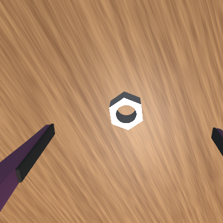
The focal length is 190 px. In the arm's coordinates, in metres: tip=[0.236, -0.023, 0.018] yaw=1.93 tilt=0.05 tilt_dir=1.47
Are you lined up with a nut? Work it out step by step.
Nut: at (123, 118)
Spot straight below the gripper: (131, 89)
Offset right in the image ≈ -0.006 m
Offset up in the image ≈ -0.024 m
Image right, in the arm's axes = (cos(yaw), sin(yaw)) = (cos(1.93), sin(1.93)) = (-0.352, 0.936)
Image up, in the arm's axes = (-sin(yaw), cos(yaw)) = (-0.936, -0.352)
Move = offset right × image right + offset up × image up = -0.006 × (-0.352, 0.936) + (-0.024) × (-0.936, -0.352) = (0.025, 0.003) m
New position = tip + move = (0.236, -0.023) + (0.025, 0.003) = (0.261, -0.020) m
Distance to move = √(0.025² + 0.003²) = 0.025 m
Lined up (within 0.02 m)? 0.025 ≥ 0.02, so no
